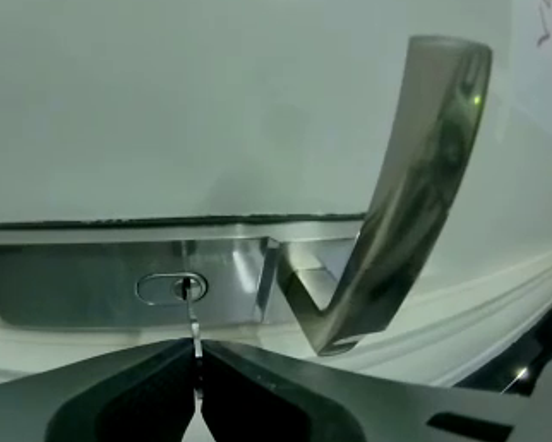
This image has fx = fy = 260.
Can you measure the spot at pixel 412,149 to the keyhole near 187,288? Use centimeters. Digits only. 11.8
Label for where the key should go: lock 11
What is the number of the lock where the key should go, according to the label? The key should go to lock 11.
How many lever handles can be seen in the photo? There is one lever handle.
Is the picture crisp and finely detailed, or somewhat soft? The picture is somewhat soft and lacks fine detail.
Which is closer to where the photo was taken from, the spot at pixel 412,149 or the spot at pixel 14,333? spot at pixel 412,149
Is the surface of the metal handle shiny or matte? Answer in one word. Shiny
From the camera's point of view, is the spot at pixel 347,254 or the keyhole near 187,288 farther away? spot at pixel 347,254
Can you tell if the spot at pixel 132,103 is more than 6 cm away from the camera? yes
